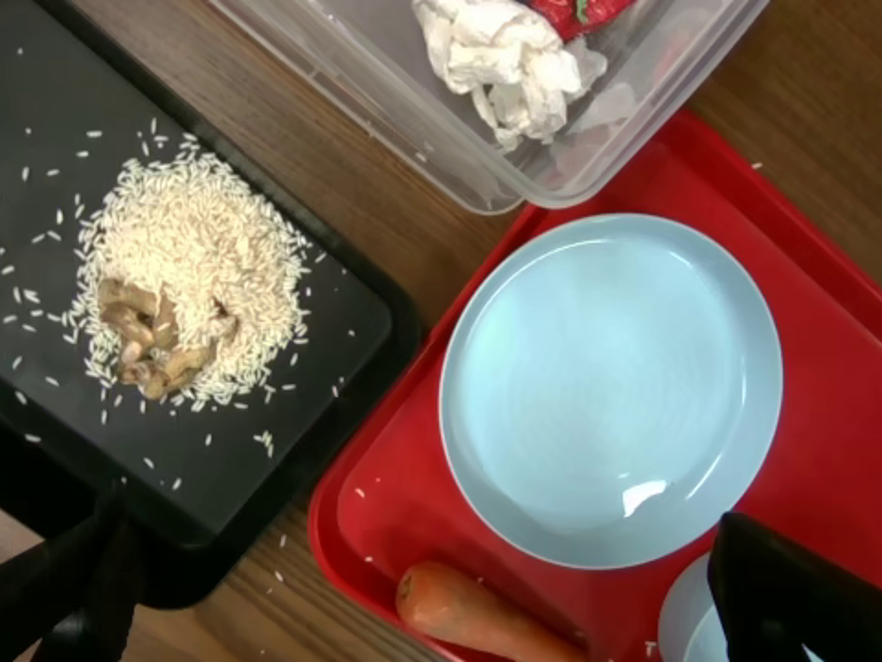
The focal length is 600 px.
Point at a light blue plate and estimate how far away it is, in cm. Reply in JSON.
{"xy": [614, 374], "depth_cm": 32.2}
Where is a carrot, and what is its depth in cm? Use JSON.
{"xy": [447, 605], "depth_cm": 29.4}
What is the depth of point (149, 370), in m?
0.290
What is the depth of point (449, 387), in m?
0.305
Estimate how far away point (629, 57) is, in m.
0.271
